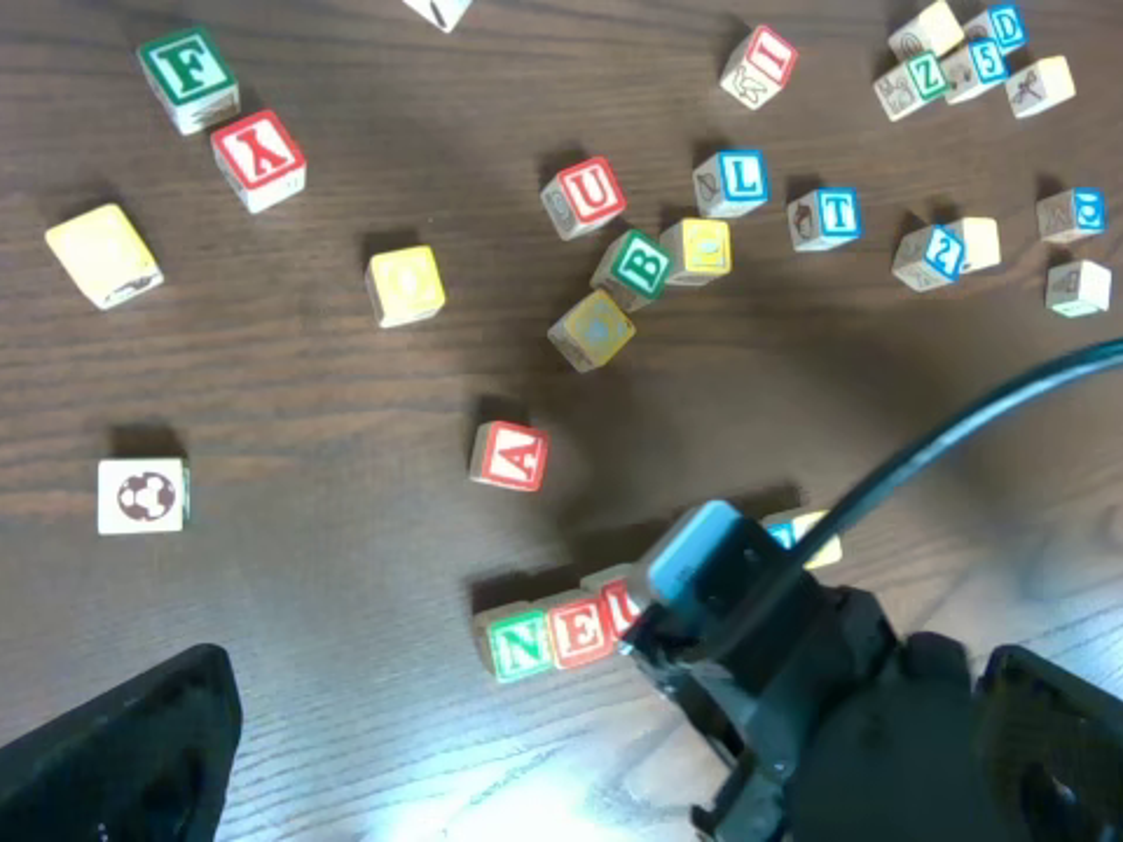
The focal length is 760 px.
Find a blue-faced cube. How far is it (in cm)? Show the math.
Location: (731, 185)
Edge pixels: (695, 189), (766, 178)
Size in the image = √((766 - 695)² + (189 - 178)²) = 72 px
Actual size ≈ 4.2 cm
Distance = focal length · actual size / size in the image = 760 · 4.2 / 72 = 44.3 cm
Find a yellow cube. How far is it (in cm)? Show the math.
Location: (403, 284)
Edge pixels: (396, 250), (413, 320)
Size in the image = √((413 - 396)² + (320 - 250)²) = 72 px
Actual size ≈ 3.4 cm
Distance = focal length · actual size / size in the image = 760 · 3.4 / 72 = 35.9 cm
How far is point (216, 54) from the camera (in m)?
0.338
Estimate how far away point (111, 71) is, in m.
0.350
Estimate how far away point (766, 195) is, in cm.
44.5
